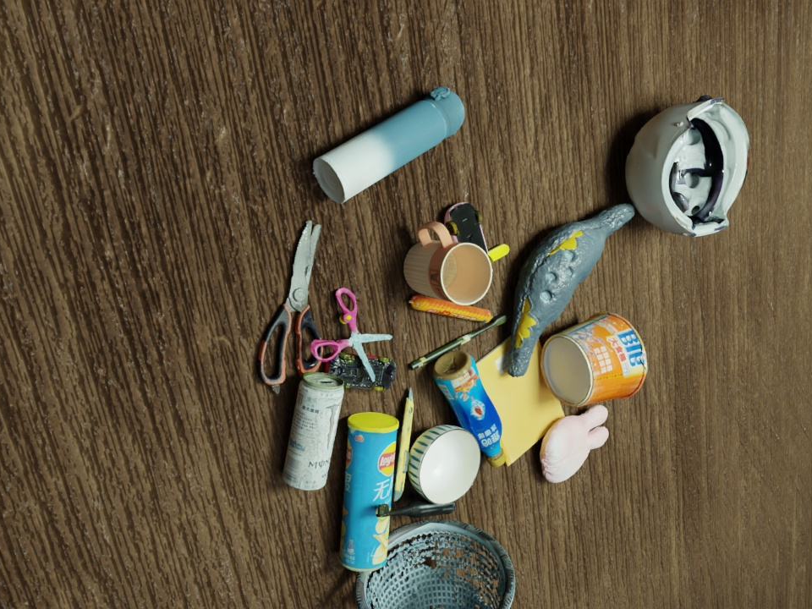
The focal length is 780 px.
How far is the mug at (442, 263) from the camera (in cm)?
106.5
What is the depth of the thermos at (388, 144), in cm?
100.9
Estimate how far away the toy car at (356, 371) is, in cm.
106.5
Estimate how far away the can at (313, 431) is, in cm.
101.2
